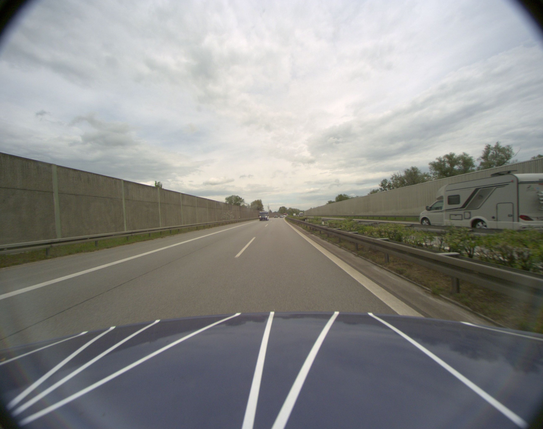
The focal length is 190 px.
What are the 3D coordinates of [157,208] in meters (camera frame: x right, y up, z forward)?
(-10.26, 0.72, 16.92)

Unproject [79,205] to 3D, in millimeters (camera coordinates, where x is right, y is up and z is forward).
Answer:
(-10542, 620, 10384)

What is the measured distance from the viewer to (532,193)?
24.0 feet

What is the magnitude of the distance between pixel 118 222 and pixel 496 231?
2088 cm

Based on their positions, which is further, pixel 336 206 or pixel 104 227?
pixel 336 206

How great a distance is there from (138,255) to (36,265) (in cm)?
304

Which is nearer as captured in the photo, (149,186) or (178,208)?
(149,186)

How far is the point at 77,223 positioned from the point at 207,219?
18.7 meters

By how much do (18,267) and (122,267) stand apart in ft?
12.0

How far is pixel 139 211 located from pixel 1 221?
740 cm

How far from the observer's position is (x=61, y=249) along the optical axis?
7710mm

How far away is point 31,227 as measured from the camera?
8364 mm

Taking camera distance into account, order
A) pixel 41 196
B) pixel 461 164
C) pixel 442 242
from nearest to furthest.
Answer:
pixel 442 242 → pixel 41 196 → pixel 461 164

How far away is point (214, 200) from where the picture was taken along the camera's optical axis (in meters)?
32.3

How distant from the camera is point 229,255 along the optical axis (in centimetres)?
803

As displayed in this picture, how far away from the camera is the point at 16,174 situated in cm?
795

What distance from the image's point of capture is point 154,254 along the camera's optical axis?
8668mm

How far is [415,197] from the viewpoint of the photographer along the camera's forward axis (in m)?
23.9

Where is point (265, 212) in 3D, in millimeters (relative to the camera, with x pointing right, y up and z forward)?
(-1781, 1113, 51956)

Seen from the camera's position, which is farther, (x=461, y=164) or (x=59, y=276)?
(x=461, y=164)

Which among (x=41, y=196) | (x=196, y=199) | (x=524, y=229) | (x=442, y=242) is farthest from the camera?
(x=196, y=199)

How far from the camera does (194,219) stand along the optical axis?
963 inches

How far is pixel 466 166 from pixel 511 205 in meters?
61.5
